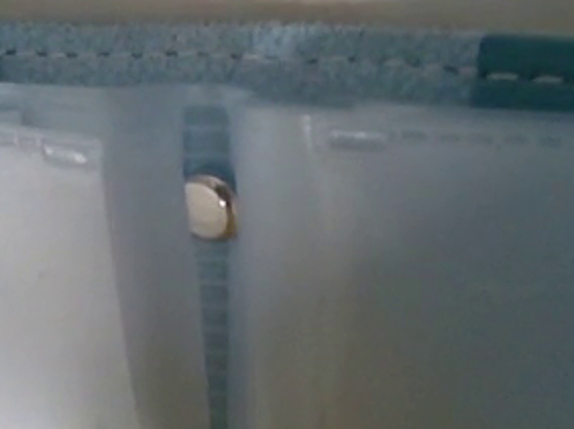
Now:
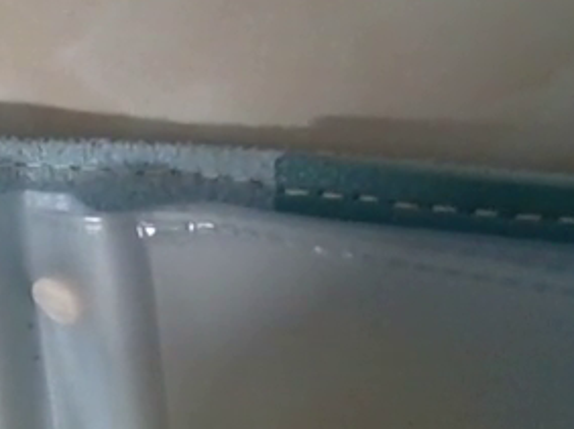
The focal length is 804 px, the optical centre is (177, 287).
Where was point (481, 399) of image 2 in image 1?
out of view
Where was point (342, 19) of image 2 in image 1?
out of view
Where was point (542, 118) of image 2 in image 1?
out of view
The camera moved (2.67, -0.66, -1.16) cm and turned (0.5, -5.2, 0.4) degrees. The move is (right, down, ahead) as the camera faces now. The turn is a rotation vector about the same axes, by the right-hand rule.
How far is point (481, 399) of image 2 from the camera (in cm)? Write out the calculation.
In image 1: out of view, so can't triangulate
Depth by eye ≈ 6.8 cm
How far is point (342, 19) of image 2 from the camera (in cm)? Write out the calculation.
In image 1: out of view, so can't triangulate
Depth by eye ≈ 6.3 cm
